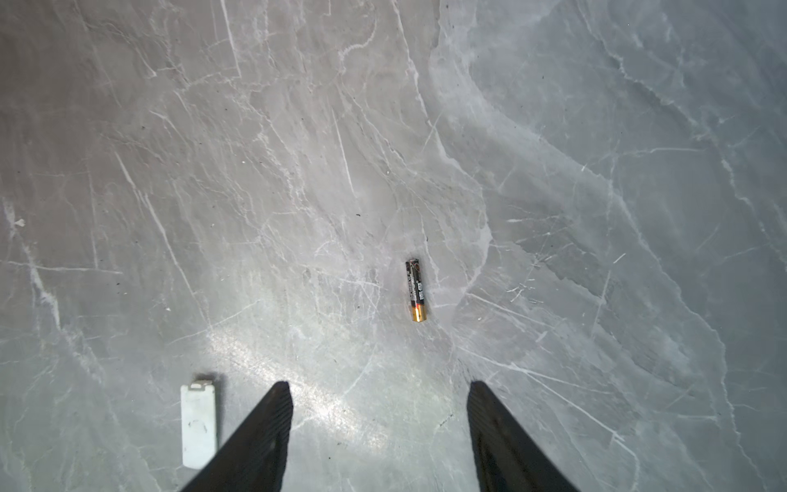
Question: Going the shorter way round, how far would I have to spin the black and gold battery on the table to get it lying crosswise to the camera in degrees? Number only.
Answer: 83

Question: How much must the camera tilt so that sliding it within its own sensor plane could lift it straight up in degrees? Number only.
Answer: 88

